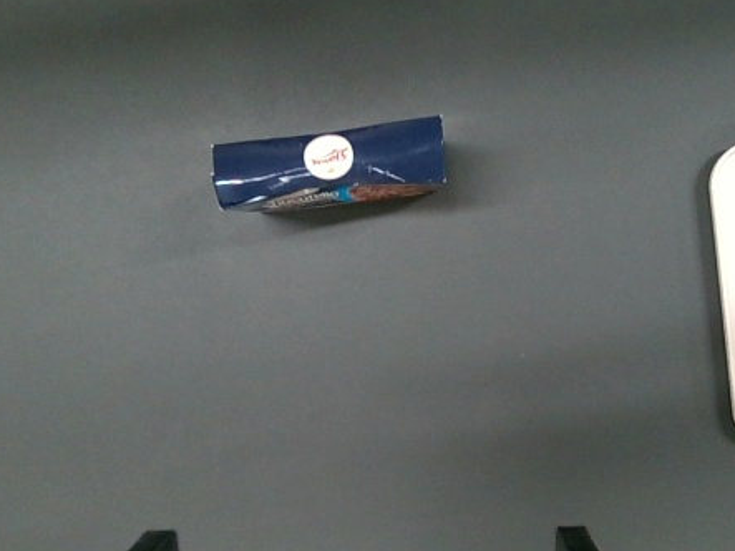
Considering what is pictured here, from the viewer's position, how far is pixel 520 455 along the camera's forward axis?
502 mm

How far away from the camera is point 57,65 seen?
1.640 feet

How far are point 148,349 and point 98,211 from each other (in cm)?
11.1

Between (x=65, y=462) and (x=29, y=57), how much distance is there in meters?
0.31

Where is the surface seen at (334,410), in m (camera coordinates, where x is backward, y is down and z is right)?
(-0.509, 0.108, -0.026)

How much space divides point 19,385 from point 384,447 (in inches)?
11.59

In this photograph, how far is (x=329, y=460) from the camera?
0.51 m

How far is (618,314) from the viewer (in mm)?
486

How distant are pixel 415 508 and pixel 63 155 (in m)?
0.39

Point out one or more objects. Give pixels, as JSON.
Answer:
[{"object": "cookie box", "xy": [330, 165]}]

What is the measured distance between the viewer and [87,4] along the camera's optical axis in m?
0.49

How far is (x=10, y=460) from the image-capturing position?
20.87 inches

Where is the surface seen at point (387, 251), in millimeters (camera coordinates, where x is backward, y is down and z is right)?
(-495, -18, 16)

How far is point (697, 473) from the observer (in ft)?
1.62

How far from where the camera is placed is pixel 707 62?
0.47 m
